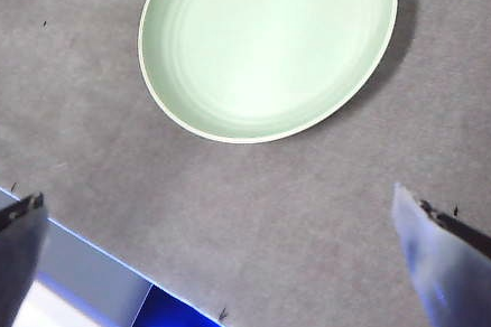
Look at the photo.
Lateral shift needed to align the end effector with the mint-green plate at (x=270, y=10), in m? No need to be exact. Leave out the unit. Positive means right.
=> +0.03
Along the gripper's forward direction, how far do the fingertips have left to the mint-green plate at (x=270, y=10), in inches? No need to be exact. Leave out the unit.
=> 11
